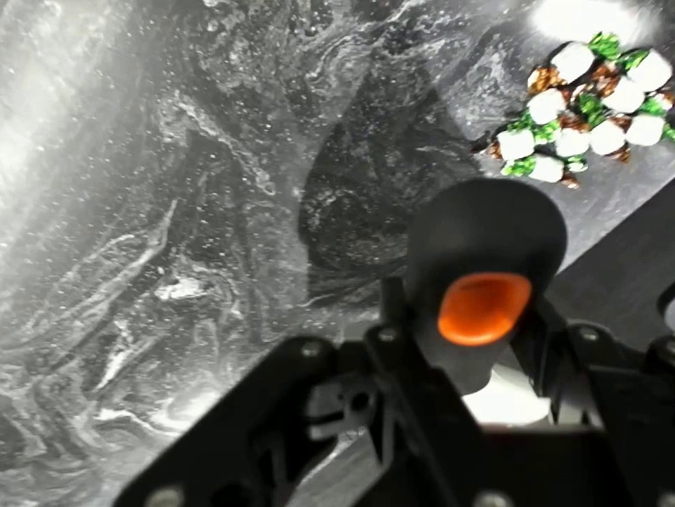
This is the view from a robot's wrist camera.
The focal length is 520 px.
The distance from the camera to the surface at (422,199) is 39 centimeters.
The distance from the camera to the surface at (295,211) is 40 centimeters.
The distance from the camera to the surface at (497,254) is 13 centimeters.
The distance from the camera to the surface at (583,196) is 38 centimeters.
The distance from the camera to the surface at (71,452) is 53 centimeters.
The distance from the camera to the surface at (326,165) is 39 centimeters.
